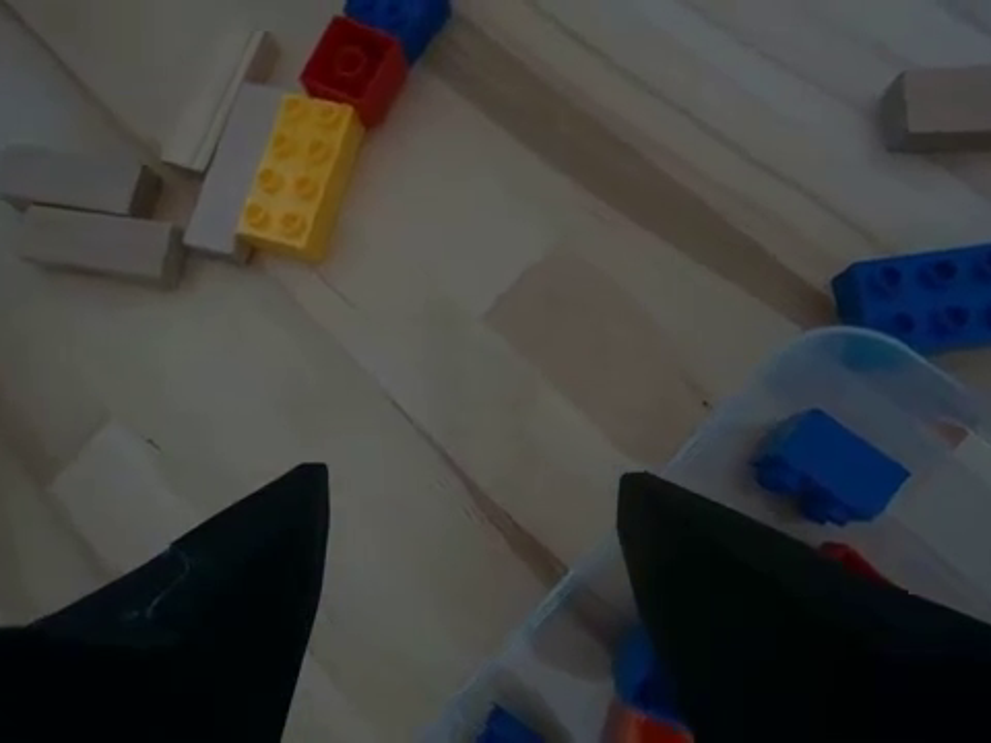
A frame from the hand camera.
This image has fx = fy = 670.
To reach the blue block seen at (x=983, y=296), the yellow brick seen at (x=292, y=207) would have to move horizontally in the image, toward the right.
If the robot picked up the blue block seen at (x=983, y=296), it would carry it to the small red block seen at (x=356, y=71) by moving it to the left in the frame.
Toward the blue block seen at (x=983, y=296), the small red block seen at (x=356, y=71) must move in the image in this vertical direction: down.
